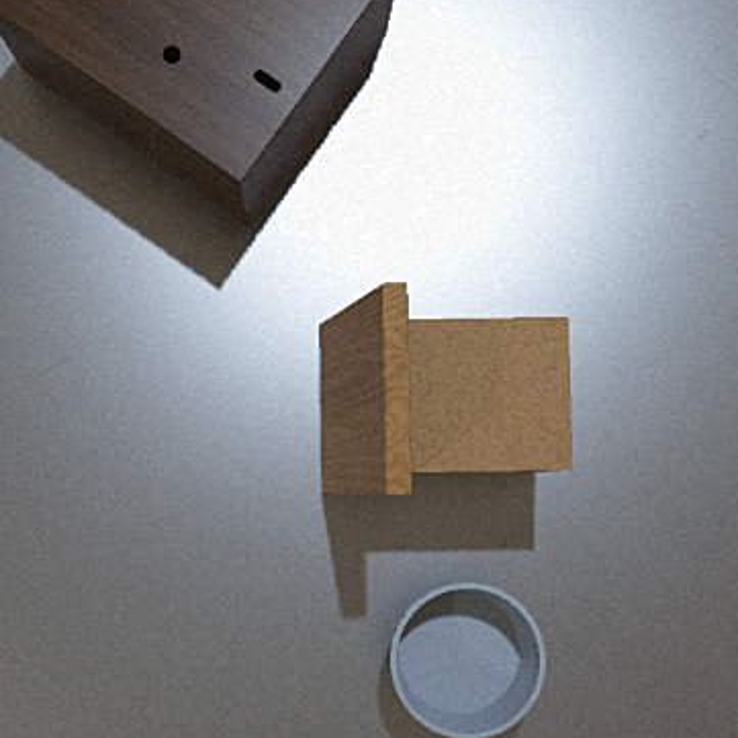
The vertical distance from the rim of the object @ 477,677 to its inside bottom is 0.9 inches.
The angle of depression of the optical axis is 83°.
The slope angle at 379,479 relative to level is 77°.
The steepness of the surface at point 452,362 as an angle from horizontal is 0°.
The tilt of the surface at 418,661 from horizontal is 0°.
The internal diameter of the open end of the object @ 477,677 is 2.0 inches.
